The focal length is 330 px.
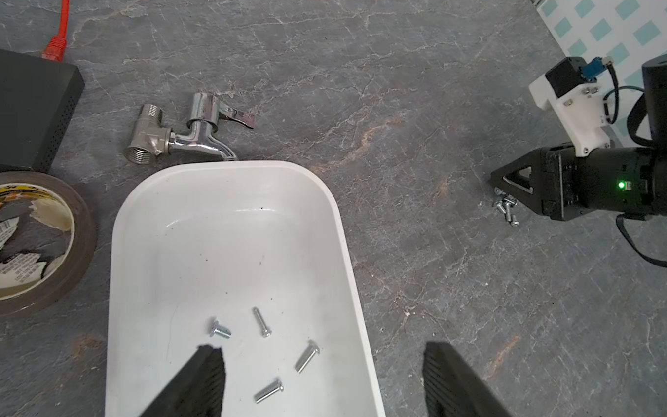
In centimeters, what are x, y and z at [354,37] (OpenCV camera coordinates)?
(3.1, -23.1, 45.9)

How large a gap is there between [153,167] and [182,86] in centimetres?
9.5

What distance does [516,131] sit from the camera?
0.51m

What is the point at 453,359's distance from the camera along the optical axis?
8.8cm

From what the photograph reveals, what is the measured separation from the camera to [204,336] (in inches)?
10.46

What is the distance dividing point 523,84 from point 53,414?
69.5cm

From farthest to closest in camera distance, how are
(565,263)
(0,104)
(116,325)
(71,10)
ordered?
(565,263), (71,10), (0,104), (116,325)

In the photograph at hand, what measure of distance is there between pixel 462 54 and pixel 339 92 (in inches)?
10.16

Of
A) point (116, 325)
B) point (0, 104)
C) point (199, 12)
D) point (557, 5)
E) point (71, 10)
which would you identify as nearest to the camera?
point (116, 325)

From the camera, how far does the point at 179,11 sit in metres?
0.37

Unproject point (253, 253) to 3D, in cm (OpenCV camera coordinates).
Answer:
(-7.3, 3.7, 30.1)

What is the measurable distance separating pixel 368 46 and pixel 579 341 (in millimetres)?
429

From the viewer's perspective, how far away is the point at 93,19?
326 mm

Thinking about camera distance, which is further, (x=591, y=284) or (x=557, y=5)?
(x=557, y=5)

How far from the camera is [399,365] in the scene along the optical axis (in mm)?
316

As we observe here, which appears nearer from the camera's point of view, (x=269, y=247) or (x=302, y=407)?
(x=302, y=407)

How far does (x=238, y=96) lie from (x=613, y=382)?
0.51m

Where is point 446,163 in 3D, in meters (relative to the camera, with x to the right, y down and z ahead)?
(0.146, -0.057, 0.432)

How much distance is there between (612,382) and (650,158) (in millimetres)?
245

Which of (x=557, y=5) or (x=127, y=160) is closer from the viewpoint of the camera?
(x=127, y=160)

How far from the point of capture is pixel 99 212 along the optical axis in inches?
10.63

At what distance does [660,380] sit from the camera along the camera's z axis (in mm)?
422

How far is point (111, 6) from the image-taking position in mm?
339
